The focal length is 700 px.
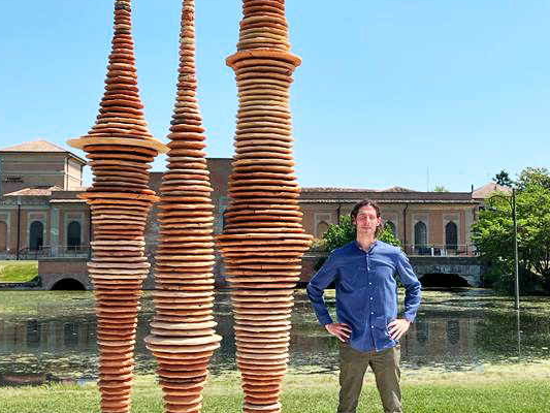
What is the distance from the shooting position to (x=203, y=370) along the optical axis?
13.0ft

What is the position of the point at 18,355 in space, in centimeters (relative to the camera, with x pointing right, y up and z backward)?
(-577, -336, -1636)

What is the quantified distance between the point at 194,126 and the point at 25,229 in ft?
159

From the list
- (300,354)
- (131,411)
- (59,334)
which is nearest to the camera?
(131,411)

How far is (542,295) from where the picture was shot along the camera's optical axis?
32513 millimetres

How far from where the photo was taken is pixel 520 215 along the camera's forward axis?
33.5 m

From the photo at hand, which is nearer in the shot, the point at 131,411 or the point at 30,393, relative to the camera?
the point at 131,411

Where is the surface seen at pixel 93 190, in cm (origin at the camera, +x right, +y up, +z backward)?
(-111, 10, -438)

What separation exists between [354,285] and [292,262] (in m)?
0.97

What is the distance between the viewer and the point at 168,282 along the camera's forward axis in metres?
3.91

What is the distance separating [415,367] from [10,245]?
4176cm

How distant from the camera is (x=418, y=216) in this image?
49068mm

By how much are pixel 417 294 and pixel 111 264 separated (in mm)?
2228

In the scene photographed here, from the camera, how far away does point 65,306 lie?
29.4 metres

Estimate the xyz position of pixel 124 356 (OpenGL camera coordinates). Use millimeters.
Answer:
(-913, -917, -4372)

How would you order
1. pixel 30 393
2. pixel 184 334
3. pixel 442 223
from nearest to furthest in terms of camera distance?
pixel 184 334
pixel 30 393
pixel 442 223

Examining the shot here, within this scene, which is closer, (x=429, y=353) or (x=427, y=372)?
(x=427, y=372)

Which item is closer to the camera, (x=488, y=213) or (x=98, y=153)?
(x=98, y=153)

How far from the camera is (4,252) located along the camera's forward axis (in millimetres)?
49798

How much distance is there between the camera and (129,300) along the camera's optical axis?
436cm

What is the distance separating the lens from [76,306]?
2954 centimetres

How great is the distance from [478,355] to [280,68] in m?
12.5

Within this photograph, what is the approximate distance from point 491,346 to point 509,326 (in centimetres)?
445
